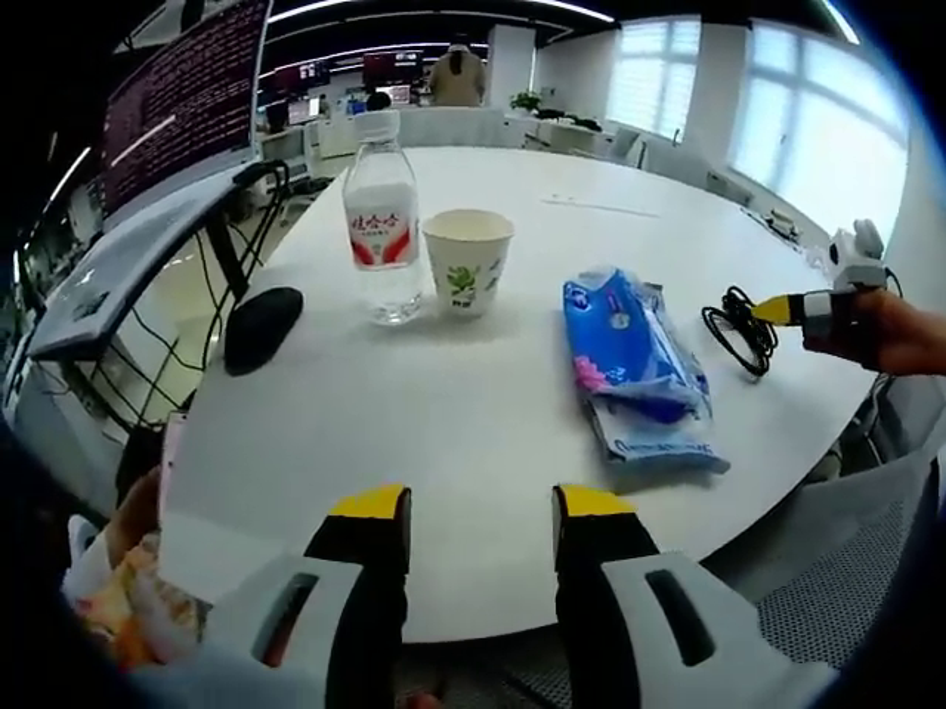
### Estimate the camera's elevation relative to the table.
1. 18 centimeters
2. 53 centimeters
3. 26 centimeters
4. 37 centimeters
1. 18 centimeters

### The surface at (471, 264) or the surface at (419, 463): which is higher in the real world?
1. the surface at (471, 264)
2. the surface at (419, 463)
1. the surface at (471, 264)

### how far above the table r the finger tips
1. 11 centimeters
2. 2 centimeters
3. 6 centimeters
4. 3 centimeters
3. 6 centimeters

